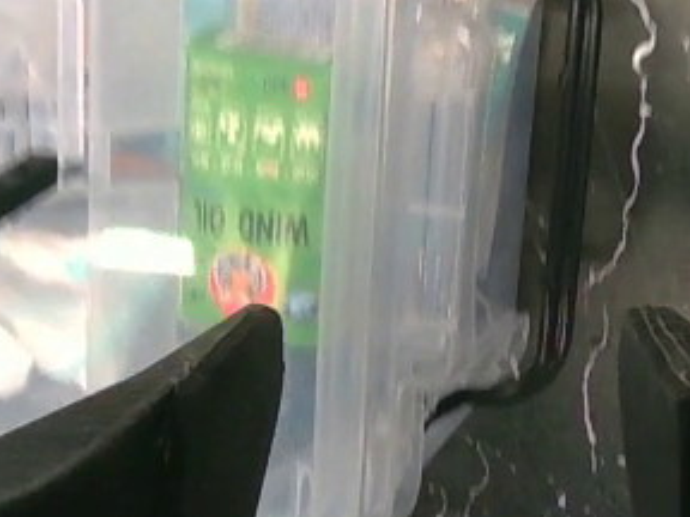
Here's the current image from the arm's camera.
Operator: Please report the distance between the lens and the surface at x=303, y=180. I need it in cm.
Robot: Estimated at 17.8 cm.
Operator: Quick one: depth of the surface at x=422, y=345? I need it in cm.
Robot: Depth: 18.1 cm.
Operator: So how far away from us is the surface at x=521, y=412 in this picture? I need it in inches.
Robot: About 12.0 in.
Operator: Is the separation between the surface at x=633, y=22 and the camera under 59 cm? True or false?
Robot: True.
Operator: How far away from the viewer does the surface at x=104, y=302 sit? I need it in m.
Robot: Approximately 0.208 m.
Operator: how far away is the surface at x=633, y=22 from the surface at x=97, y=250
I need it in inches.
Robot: Roughly 6.3 in.
